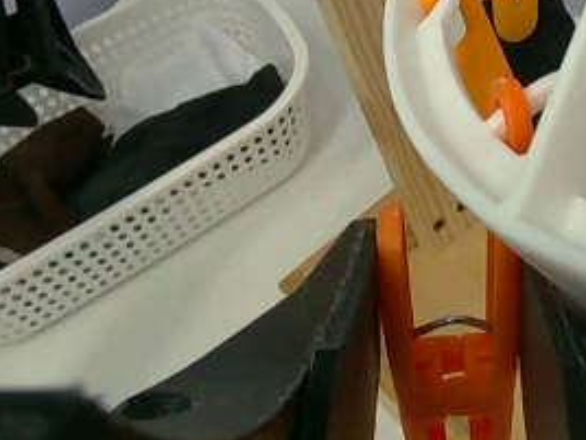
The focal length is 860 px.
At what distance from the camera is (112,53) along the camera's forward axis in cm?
80.0

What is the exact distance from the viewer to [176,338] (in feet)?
2.108

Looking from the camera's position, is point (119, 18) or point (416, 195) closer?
point (416, 195)

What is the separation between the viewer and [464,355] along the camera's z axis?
0.133 m

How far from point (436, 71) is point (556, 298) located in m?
0.053

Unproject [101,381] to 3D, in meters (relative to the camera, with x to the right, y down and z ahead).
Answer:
(-0.128, 0.110, 0.640)

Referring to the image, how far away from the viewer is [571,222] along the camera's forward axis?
0.338ft

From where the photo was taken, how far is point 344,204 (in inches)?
26.11

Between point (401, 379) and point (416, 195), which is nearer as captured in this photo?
point (401, 379)

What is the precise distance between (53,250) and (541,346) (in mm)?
548

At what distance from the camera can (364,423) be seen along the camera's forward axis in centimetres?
11.3

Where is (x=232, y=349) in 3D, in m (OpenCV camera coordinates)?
(-0.006, 0.014, 0.097)

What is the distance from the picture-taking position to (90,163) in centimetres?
77.4

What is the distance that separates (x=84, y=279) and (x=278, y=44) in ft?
0.786

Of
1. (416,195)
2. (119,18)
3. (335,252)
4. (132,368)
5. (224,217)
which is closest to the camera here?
(335,252)

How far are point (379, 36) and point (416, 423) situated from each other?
34.1cm

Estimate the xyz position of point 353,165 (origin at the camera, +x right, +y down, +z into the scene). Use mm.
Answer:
(48, -44, 685)

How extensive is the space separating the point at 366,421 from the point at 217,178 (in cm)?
53.6

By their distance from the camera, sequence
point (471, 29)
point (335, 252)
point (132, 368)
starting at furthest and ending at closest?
1. point (132, 368)
2. point (471, 29)
3. point (335, 252)

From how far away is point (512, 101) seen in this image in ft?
0.400

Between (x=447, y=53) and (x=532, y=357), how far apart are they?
6.0cm

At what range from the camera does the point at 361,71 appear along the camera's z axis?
0.469 meters
